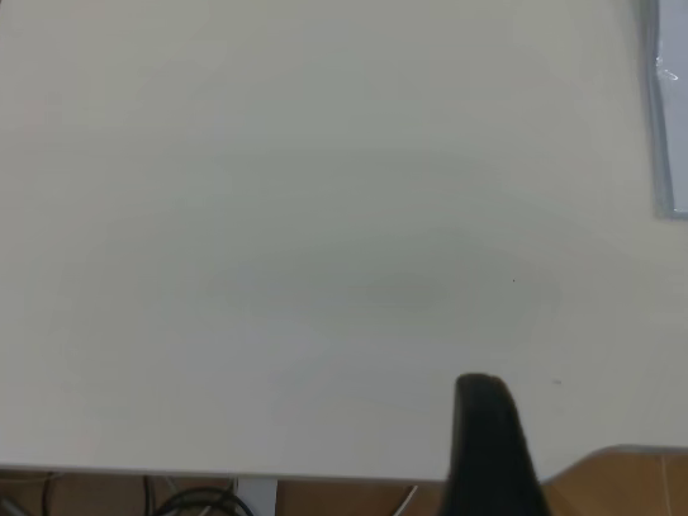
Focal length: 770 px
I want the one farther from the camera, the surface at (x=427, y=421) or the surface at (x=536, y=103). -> the surface at (x=536, y=103)
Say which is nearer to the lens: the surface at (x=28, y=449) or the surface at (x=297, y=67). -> the surface at (x=28, y=449)
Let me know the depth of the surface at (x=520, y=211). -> roughly 51.1 cm
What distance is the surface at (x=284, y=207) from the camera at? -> roughly 51.3 cm
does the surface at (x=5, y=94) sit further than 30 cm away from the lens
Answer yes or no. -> yes
